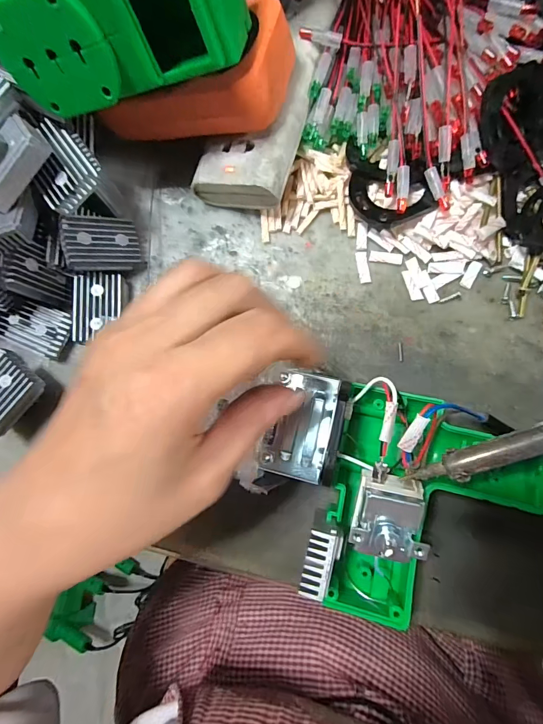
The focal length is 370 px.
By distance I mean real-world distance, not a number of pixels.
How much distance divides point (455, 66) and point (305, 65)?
8.7 cm

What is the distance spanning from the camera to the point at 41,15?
16.4 centimetres

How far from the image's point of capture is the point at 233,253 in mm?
254

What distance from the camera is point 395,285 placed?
9.39 inches

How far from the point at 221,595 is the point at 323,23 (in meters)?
0.445

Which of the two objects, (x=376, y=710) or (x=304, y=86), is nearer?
(x=304, y=86)

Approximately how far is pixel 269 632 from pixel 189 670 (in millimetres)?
73

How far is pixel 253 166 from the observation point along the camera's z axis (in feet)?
0.729

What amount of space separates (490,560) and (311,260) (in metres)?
0.212

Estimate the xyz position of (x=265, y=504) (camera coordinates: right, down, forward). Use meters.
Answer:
(-0.003, 0.087, 0.222)

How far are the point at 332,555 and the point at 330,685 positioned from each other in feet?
0.554

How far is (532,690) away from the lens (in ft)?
0.992

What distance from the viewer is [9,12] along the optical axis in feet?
0.540

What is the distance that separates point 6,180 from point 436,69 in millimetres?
247

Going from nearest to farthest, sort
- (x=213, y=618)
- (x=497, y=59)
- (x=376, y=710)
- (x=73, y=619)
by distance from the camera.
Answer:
(x=497, y=59) < (x=376, y=710) < (x=213, y=618) < (x=73, y=619)

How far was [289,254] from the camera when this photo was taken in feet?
0.820

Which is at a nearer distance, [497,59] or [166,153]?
[497,59]

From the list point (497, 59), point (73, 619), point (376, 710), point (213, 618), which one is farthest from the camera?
point (73, 619)

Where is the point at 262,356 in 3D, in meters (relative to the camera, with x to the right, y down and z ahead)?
(-0.003, -0.002, 0.123)

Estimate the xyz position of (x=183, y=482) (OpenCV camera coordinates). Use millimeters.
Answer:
(-30, 41, 125)

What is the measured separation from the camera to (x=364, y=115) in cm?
23.0

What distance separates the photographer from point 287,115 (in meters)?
0.222

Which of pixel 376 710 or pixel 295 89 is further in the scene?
pixel 376 710
